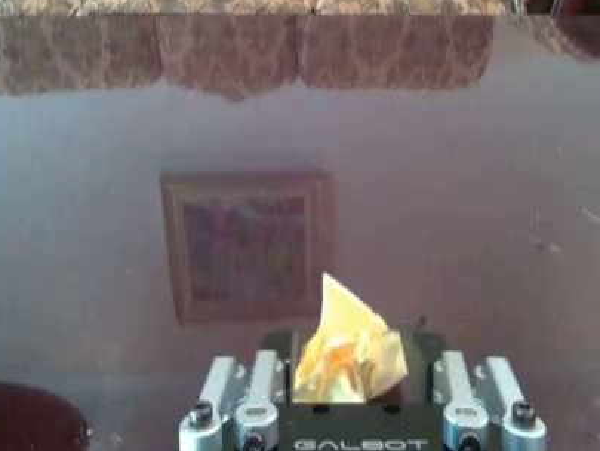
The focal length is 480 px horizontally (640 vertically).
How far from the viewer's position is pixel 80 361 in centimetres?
26.4

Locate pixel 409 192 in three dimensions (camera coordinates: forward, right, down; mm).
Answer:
(396, 91, -21)

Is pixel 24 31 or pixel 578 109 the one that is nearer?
pixel 578 109

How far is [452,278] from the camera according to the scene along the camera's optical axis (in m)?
0.315

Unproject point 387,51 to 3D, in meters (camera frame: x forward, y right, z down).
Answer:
(0.694, 0.129, -0.192)

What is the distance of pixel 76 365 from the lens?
0.860 ft

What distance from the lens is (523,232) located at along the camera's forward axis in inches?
13.88

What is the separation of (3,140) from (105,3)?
76.9 centimetres

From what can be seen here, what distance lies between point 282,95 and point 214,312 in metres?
0.308

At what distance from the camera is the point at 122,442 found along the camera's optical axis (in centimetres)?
22.7

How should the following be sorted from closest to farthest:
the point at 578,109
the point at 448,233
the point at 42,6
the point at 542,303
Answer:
the point at 542,303
the point at 448,233
the point at 578,109
the point at 42,6

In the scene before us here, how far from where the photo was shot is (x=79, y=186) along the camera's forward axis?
41.0cm

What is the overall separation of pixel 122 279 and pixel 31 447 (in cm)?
10.3

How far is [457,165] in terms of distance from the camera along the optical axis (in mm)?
432

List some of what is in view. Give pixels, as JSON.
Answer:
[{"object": "yellow paper scrap", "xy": [348, 350]}]

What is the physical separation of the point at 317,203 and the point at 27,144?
0.293 m

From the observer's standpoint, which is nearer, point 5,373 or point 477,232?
point 5,373

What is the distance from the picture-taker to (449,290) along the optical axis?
0.305 m
